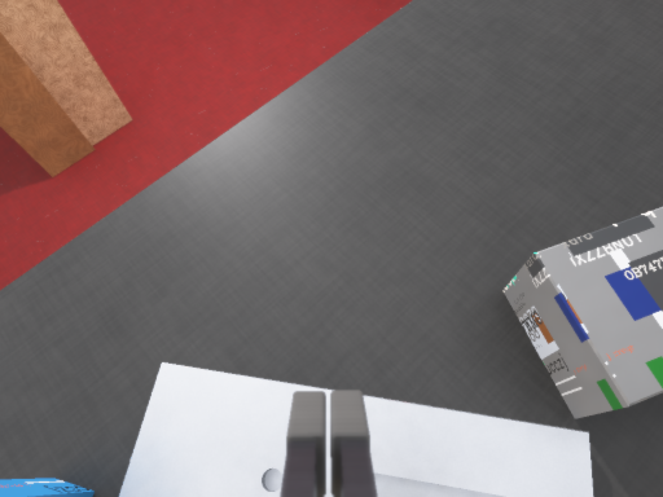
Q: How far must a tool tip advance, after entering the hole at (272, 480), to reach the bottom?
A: About 0.7 cm.
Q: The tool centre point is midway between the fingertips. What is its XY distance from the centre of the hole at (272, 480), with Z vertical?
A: About 3.2 cm.
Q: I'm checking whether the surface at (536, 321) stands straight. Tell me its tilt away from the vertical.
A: About 0 deg.
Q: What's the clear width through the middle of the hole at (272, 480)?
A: About 0.9 cm.
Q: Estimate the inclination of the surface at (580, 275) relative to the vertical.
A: About 90 deg.
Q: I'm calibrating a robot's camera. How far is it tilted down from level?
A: About 64 deg.
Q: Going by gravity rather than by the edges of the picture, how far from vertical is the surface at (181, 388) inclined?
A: About 90 deg.
